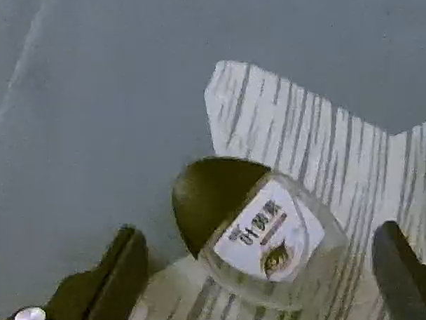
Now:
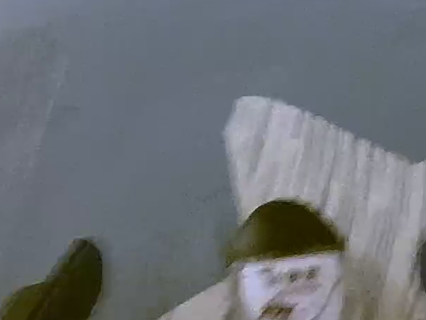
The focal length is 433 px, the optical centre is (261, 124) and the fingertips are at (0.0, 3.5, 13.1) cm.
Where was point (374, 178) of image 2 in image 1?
[353, 148]
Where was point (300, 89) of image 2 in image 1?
[279, 57]
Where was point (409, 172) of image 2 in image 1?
[388, 144]
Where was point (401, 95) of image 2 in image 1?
[380, 67]
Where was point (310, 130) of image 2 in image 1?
[288, 97]
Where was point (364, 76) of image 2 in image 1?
[344, 47]
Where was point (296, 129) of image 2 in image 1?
[275, 95]
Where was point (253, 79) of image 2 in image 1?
[233, 44]
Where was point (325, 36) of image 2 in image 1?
[306, 6]
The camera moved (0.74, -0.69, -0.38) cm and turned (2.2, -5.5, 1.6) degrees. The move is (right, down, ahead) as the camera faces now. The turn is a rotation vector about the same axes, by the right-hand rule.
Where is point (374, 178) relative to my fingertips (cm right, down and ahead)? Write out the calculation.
In image 1: (353, 148)
Lens distortion: too large to triangulate
Depth by eye ≈ 15.8 cm
Right of the camera = (x − centre x) × depth ÷ focal length = (374 − 261) × 15.8 ÷ 433 = 4.1 cm
Down from the camera = (y − centre y) × depth ÷ focal length = (178 − 124) × 15.8 ÷ 433 = 2.0 cm
Offset = (right, down, depth) − fingertips = (4.1, 2.0, 15.8) − (0.0, 3.5, 13.1) = (4.1, -1.5, 2.7) cm
Is that point where the fingertips would close? no
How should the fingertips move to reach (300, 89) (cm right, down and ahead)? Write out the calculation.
In image 1: (279, 57)
Lens distortion: small
With the camera's turn undone = (279, 57) rotated by (-2.2, 5.5, -1.6) degrees = (319, 72)
Shift in x = 319 − 300 = 19 px
Pixels from centre = 319 − 261 = 58 px
Depth = (focal length × move right − pixels from centre × move ahead) ÷ shift = (433 × 0.74 − 58 × (-0.38)) ÷ 19 = (320.42 − (-22.04)) ÷ 19 = 342.46 ÷ 19 = 18.0 cm
Right of the camera = (x − centre x) × depth ÷ focal length = (300 − 261) × 18.0 ÷ 433 = 1.6 cm
Down from the camera = (y − centre y) × depth ÷ focal length = (89 − 124) × 18.0 ÷ 433 = -1.5 cm
Offset = (right, down, depth) − fingertips = (1.6, -1.5, 18.0) − (0.0, 3.5, 13.1) = (1.6, -5.0, 4.9) cm
Is that point where the fingertips would close? no
